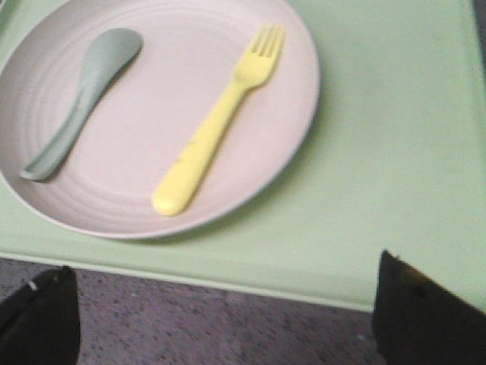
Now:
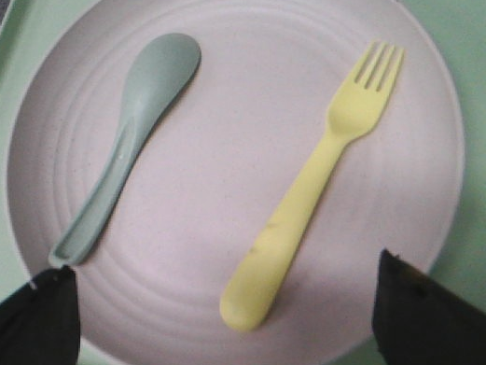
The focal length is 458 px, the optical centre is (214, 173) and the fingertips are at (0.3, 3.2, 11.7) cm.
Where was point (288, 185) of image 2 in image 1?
[204, 120]
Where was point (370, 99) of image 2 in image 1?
[262, 62]
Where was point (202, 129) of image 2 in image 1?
[142, 90]
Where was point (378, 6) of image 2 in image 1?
[267, 1]
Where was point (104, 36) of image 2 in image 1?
[68, 30]
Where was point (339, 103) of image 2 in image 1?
[240, 66]
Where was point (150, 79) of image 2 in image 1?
[103, 58]
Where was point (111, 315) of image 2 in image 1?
[68, 212]
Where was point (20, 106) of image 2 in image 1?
[1, 74]
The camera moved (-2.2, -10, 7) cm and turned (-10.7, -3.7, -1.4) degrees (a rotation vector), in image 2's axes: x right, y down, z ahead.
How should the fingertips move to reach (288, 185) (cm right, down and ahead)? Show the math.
In image 1: (204, 120)
Lens distortion: small
Without the rotation = (204, 120) rotated by (10.7, 3.7, 1.4) degrees = (236, 30)
Parallax in y = 30 − 185 = -155 px
Pixels from centre = 30 − 173 = -143 px
Depth = (focal length × move down − pixels from centre × move ahead) / parallax = (458 × (-10) − (-143) × 7) / (-155) = (-4580 − (-1001)) / (-155) = -3579 / (-155) = 23.1 cm
Right of the camera = (x − centre x) × depth / focal length = (288 − 214) × 23.1 / 458 = 3.7 cm
Down from the camera = (y − centre y) × depth / focal length = (185 − 173) × 23.1 / 458 = 0.6 cm
From the fingertips = (right, down, depth) − fingertips = (3.7, 0.6, 23.1) − (0.3, 3.2, 11.7) = (3.4, -2.6, 11.4) cm
Between the fingers? no
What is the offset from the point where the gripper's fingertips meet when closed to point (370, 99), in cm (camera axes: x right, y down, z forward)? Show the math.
In image 1: (262, 62)
Lens distortion: small
Without the rotation = (262, 62) rotated by (10.7, 3.7, 1.4) degrees = (300, -34)
Parallax in y = -34 − 99 = -133 px
Pixels from centre = -34 − 173 = -207 px
Depth = (focal length × move down − pixels from centre × move ahead) / parallax = (458 × (-10) − (-207) × 7) / (-133) = (-4580 − (-1449)) / (-133) = -3131 / (-133) = 23.5 cm
Right of the camera = (x − centre x) × depth / focal length = (370 − 214) × 23.5 / 458 = 8.0 cm
Down from the camera = (y − centre y) × depth / focal length = (99 − 173) × 23.5 / 458 = -3.8 cm
From the fingertips = (right, down, depth) − fingertips = (8.0, -3.8, 23.5) − (0.3, 3.2, 11.7) = (7.7, -7.0, 11.8) cm
Between the fingers? no
